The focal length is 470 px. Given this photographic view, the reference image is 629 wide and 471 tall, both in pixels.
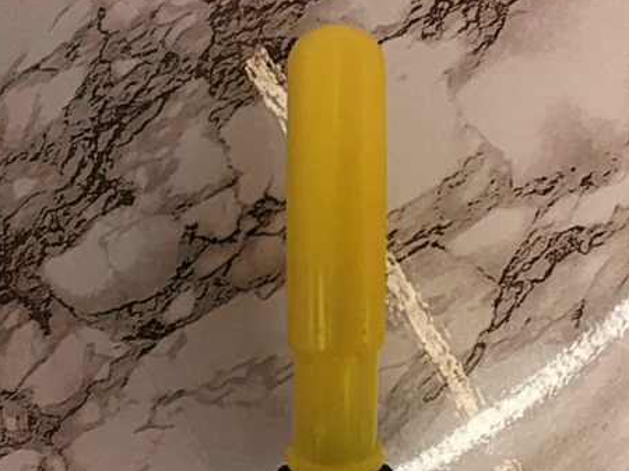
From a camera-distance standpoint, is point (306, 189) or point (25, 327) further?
point (25, 327)

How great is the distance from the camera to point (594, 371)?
4.50 inches

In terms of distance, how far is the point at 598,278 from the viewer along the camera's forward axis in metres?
0.113

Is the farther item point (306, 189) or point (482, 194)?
point (482, 194)

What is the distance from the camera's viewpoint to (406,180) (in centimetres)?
11.1

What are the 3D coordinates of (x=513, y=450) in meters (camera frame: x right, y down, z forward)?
(0.055, 0.060, 0.114)

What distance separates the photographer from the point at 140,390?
0.367ft

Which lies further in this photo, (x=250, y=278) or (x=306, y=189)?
(x=250, y=278)

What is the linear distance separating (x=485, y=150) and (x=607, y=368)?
0.239 ft

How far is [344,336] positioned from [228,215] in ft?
0.159

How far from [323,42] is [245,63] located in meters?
0.043

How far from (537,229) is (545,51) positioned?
4.9cm

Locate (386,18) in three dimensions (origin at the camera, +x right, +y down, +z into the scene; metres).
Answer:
(0.018, -0.055, 0.110)

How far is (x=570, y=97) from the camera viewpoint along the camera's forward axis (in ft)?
0.365

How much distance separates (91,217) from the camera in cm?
11.0

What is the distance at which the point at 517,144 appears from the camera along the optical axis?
112 mm

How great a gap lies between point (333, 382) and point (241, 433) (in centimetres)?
5.0

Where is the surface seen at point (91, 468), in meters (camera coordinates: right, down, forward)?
(-0.063, 0.065, 0.112)

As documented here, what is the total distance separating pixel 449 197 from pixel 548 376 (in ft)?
0.187

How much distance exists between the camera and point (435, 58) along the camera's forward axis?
0.362 ft

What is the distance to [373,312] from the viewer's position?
3.00 inches
